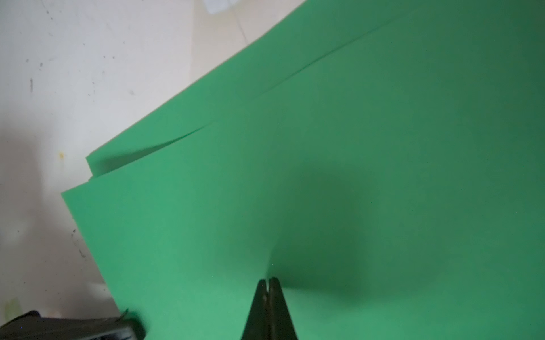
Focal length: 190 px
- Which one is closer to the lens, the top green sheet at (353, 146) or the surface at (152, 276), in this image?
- The top green sheet at (353, 146)
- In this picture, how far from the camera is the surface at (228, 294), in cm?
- 11.0 cm
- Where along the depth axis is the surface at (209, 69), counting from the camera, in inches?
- 4.0 in
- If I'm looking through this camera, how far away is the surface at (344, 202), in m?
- 0.089 m
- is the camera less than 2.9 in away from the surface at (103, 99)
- No
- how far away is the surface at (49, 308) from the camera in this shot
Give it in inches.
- 6.5 in
